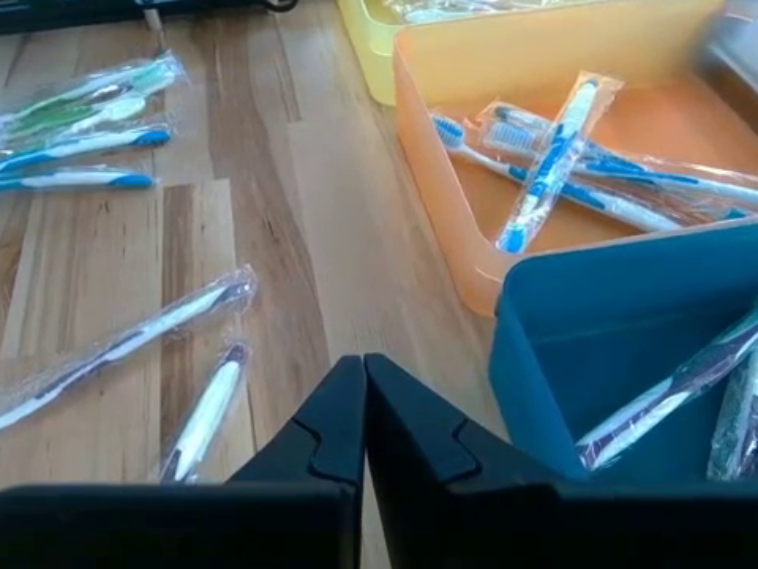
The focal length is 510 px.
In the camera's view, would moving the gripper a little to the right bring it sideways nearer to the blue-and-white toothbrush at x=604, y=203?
yes

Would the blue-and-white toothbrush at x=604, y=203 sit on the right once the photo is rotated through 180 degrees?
no

